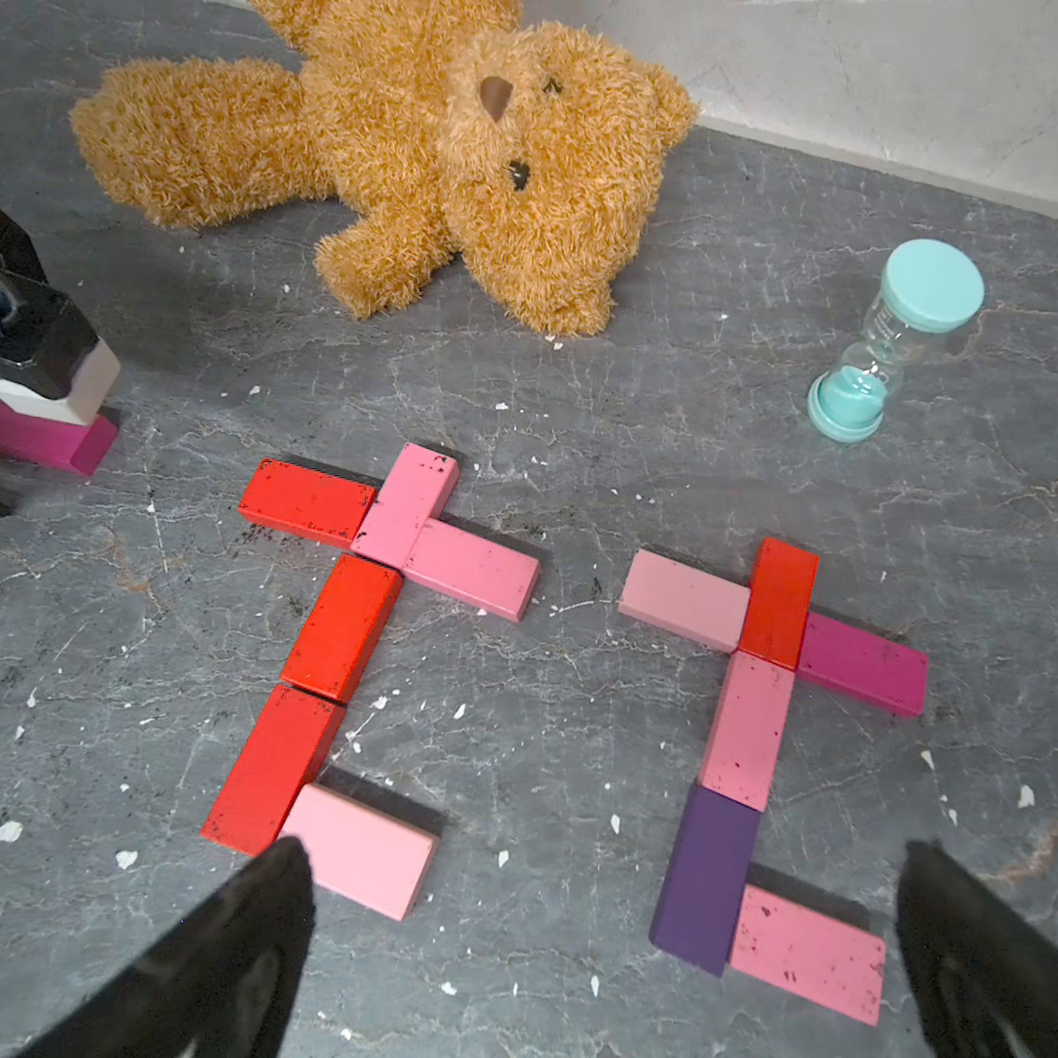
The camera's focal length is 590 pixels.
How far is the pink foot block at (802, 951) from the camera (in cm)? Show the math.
True size: about 6.1 cm
Edge pixels: (738, 926), (882, 984)
Apparent size = sqrt((882 - 738)^2 + (984 - 926)^2) = 155 px
Depth = focal length * true size / apparent size = 590 * 6.1 / 155 = 23.2 cm
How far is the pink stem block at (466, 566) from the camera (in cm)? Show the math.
True size: about 6.1 cm
Edge pixels: (413, 546), (530, 592)
Apparent size = sqrt((530 - 413)^2 + (592 - 546)^2) = 126 px
Depth = focal length * true size / apparent size = 590 * 6.1 / 126 = 28.6 cm
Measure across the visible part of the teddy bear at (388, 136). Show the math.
True size: about 24.7 cm
Edge pixels: (212, 61), (638, 244)
Apparent size = sqrt((638 - 212)^2 + (244 - 61)^2) = 464 px
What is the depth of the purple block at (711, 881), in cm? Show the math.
True size: about 3.2 cm
Edge pixels: (667, 869), (743, 891)
Apparent size = sqrt((743 - 667)^2 + (891 - 869)^2) = 79 px
Depth = focal length * true size / apparent size = 590 * 3.2 / 79 = 23.9 cm
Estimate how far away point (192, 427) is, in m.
0.32
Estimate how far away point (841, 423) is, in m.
0.34
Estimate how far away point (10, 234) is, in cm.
26.5
